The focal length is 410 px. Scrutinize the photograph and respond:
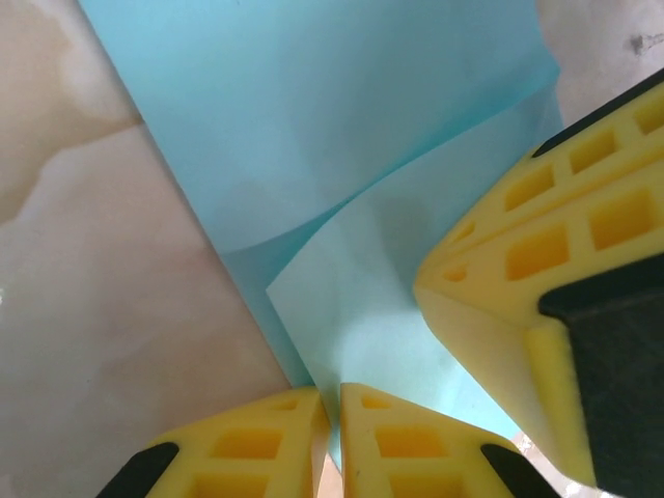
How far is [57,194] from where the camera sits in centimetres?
6.5

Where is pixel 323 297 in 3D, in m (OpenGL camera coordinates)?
(0.000, -0.010, -0.088)

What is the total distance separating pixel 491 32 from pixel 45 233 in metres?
0.10

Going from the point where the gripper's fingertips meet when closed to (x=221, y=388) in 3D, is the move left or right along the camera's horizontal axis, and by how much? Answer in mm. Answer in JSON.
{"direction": "left", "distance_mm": 22}

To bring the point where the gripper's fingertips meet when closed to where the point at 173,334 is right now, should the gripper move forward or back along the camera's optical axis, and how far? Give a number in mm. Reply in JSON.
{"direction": "back", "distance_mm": 17}

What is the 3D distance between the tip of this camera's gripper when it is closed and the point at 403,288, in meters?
0.03

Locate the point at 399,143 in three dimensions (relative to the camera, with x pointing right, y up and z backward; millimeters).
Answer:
(16, 24, -90)

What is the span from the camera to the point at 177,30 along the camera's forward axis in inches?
2.69

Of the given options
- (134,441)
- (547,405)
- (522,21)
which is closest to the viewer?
(547,405)

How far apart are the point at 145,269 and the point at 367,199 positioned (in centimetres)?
4.6

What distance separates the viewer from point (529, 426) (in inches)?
2.52

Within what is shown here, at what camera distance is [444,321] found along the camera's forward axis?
0.08 metres

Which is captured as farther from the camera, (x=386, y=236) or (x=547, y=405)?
(x=386, y=236)

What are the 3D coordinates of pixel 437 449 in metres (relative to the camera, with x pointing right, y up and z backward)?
(0.019, -0.033, -0.068)

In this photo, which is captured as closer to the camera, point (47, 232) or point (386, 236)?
point (47, 232)

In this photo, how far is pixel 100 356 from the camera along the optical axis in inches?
2.84

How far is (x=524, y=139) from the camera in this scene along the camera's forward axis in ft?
0.34

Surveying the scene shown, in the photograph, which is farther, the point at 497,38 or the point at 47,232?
the point at 497,38

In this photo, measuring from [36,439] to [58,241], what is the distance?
35 millimetres

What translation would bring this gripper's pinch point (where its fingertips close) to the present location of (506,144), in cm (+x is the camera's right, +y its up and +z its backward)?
(4.5, 6.2, -0.9)

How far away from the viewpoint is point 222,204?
76mm

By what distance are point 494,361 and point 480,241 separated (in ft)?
0.08

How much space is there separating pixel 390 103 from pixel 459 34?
2.4 centimetres

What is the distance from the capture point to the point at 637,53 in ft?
0.39

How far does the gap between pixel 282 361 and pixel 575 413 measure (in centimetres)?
5.4

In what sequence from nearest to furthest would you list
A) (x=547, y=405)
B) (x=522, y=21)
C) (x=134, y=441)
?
(x=547, y=405)
(x=134, y=441)
(x=522, y=21)

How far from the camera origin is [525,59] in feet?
0.33
